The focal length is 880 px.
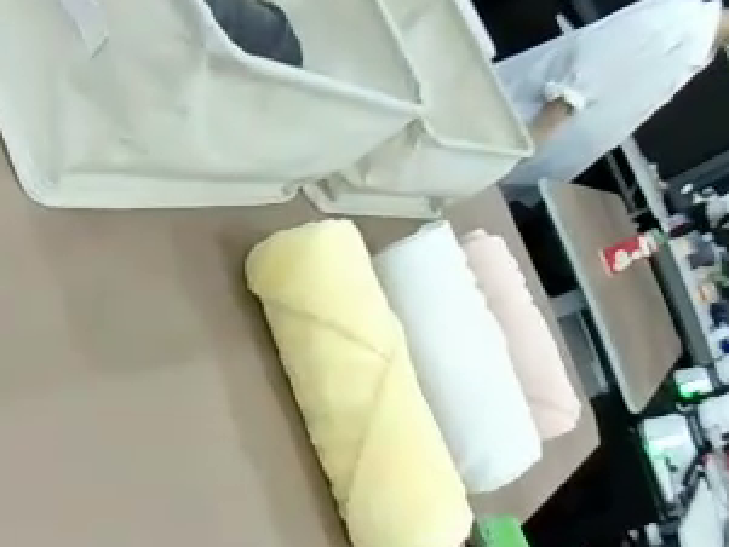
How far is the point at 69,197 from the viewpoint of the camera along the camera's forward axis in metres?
0.446

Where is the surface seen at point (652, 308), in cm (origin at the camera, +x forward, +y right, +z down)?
(257.6, 87.9, 9.9)

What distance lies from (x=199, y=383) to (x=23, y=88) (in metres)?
0.190

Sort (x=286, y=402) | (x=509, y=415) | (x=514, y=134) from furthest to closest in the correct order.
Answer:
1. (x=514, y=134)
2. (x=509, y=415)
3. (x=286, y=402)

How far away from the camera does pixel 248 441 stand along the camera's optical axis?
1.643ft

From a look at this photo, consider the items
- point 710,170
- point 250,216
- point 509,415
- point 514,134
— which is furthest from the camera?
point 710,170

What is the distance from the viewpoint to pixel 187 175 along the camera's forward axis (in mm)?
501

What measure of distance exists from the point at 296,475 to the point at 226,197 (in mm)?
191

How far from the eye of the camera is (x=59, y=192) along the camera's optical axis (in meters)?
0.437

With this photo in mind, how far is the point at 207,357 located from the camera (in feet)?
1.645

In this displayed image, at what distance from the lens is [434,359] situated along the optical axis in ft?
2.224

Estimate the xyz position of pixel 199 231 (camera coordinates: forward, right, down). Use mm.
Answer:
(548, -103, -27)

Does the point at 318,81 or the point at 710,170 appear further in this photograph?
the point at 710,170

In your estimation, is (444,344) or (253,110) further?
(444,344)

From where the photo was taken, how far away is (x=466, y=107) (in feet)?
3.020

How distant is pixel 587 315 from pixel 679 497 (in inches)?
20.19

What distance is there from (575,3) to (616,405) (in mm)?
3213

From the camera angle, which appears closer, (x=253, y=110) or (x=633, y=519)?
(x=253, y=110)

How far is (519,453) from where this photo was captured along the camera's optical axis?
26.38 inches

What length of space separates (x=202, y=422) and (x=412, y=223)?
0.445m

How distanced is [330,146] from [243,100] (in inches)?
5.60

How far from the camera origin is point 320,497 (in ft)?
1.770

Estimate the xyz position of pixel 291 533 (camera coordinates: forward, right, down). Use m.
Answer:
(0.501, -0.040, 0.153)
